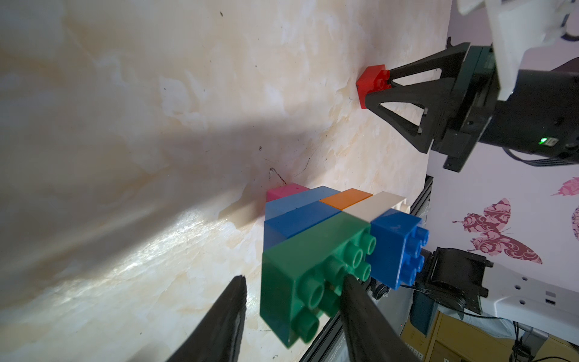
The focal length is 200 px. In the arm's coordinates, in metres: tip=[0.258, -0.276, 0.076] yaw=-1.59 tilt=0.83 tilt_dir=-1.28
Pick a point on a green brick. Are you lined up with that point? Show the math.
Green brick: at (300, 250)
Where the gripper would land if lowered straight down: (291, 288)
Offset right in the picture ≈ -0.001 m
Offset up in the picture ≈ 0.023 m
Picture right, in the arm's axes = (cos(yaw), sin(yaw)) = (cos(-1.59), sin(-1.59)) = (-0.019, -1.000)
Picture up, in the arm's axes = (-sin(yaw), cos(yaw)) = (1.000, -0.019)
Move = offset right × picture right + offset up × picture up = -0.001 × (-0.019, -1.000) + 0.023 × (1.000, -0.019) = (0.023, 0.001) m
New position = tip + move = (0.258, -0.276) + (0.023, 0.001) = (0.281, -0.275) m
Length of the move = √(0.023² + 0.001²) = 0.023 m
Lined up (within 0.02 m)? 0.023 ≥ 0.02, so no
